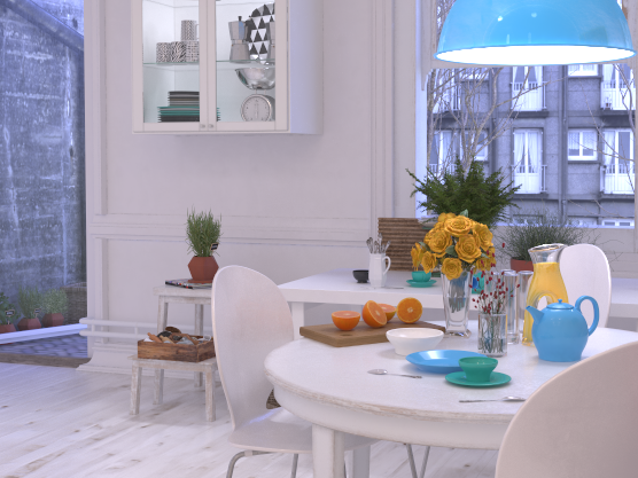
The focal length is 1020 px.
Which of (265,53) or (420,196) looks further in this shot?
(420,196)

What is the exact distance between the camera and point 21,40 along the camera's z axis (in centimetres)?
616

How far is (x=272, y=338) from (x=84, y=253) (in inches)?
156

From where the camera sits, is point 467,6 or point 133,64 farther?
point 133,64

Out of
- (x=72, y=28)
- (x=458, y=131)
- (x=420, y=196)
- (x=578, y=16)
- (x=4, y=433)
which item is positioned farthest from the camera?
(x=458, y=131)

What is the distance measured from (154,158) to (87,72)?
0.63 meters

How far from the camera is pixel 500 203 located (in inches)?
166

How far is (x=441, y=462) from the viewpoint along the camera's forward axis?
148 inches

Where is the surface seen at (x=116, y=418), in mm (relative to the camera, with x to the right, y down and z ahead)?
(-866, 772, 4494)

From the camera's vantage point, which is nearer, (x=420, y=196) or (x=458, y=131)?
(x=420, y=196)

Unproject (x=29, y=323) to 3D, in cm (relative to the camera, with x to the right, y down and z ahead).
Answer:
(-174, 51, 632)

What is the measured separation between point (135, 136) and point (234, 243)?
78cm

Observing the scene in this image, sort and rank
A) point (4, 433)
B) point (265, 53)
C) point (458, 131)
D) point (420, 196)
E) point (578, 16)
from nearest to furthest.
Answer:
point (578, 16)
point (4, 433)
point (265, 53)
point (420, 196)
point (458, 131)

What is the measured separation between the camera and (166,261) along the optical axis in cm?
534

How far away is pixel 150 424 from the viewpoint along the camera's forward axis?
14.4ft

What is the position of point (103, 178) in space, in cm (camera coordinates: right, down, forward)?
(-112, -32, 542)

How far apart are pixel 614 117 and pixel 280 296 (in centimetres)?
543

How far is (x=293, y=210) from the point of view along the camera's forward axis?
5.04 meters

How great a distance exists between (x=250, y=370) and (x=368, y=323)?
35 cm

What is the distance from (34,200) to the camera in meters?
6.29

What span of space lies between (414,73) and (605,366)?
3408 mm

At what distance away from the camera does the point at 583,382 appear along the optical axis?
59.6 inches

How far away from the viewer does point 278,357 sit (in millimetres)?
2565
